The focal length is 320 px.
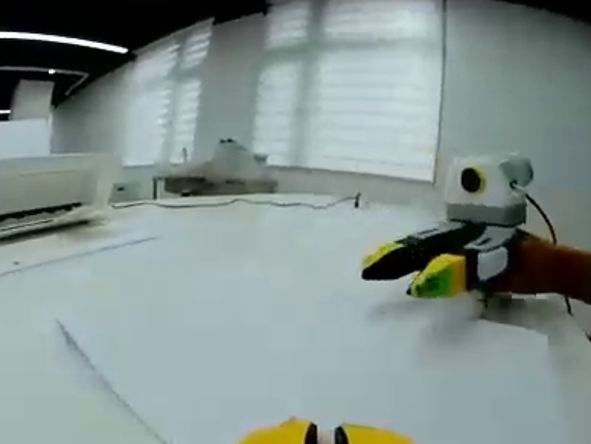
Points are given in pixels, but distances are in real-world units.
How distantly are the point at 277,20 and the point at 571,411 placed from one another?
11.074 feet

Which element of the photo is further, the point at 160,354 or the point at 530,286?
the point at 530,286

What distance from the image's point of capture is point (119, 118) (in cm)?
398.3

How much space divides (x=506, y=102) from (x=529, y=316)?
88.49 inches

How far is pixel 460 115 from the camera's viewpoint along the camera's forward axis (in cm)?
202.3

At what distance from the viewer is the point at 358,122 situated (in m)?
2.414

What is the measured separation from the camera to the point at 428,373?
0.533ft

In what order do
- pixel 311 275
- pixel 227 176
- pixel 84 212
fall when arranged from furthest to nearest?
pixel 227 176
pixel 84 212
pixel 311 275

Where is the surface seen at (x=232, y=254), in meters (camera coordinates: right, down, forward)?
(-0.081, 0.040, 0.406)

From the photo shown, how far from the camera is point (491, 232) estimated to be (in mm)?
253

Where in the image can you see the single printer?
[25, 194]

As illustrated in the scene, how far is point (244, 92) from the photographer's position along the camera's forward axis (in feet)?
9.580

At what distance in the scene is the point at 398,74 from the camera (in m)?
2.237

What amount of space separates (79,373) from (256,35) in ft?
11.025

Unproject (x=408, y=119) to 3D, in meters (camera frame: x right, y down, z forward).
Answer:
(0.824, -0.789, 2.224)

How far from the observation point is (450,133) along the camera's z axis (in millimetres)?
2074

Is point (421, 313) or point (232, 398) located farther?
point (421, 313)

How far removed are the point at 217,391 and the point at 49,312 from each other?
0.168 meters
